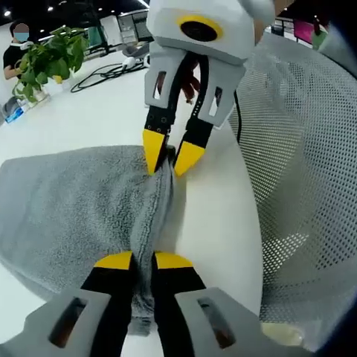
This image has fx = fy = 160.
### What's the camera depth reading for the white table at [104, 112]?
267 millimetres

### i need the depth for pixel [69, 181]
152 millimetres

### What distance is pixel [117, 52] from the camera at?
1069 millimetres

### Distance from the white table at [104, 112] to pixel [92, 59]?
1496 millimetres

### is pixel [150, 141] closer than 200 millimetres to the camera
yes

